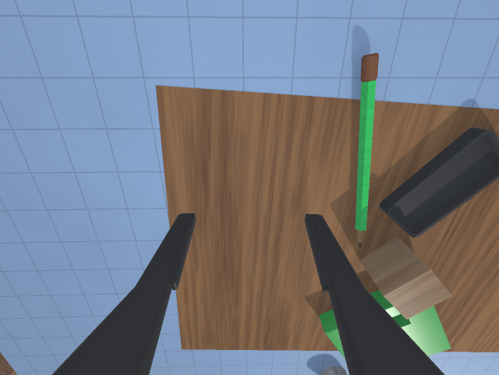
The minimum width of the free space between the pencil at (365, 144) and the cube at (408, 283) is 1.7 cm.
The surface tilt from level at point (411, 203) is 0°.
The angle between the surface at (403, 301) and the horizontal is 0°.
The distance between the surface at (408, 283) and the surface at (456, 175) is 8.5 cm.
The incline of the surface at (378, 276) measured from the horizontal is 90°.
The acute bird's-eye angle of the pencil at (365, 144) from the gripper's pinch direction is 81°.
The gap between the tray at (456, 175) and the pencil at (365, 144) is 1.1 cm.
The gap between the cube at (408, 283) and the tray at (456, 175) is 0.8 cm.
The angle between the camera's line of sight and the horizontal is 65°.
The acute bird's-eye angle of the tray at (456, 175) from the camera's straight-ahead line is 44°.
